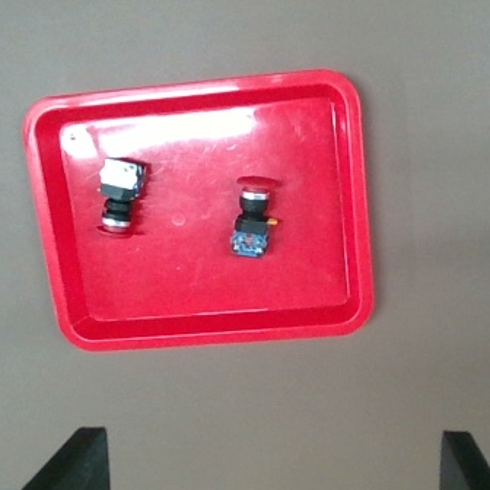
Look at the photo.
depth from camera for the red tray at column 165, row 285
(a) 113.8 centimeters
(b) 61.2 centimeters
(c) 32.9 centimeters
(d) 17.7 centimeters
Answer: b
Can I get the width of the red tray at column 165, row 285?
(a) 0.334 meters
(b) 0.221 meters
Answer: a
